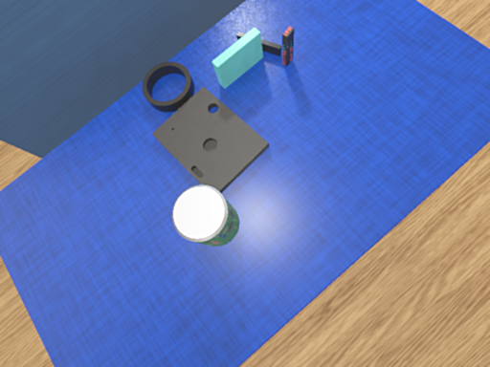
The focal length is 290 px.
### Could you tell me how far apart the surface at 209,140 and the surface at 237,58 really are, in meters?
Around 0.150 metres

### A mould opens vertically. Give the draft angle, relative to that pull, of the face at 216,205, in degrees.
Around 90 degrees

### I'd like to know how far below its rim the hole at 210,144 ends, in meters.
Around 0.010 metres

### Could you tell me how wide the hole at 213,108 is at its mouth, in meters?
Around 0.020 metres

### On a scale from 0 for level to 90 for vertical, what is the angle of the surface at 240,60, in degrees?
Around 90 degrees

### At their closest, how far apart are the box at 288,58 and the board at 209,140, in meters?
Around 0.135 metres

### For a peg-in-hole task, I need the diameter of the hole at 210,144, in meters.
Around 0.026 metres

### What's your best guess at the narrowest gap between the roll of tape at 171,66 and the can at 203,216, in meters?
Around 0.193 metres

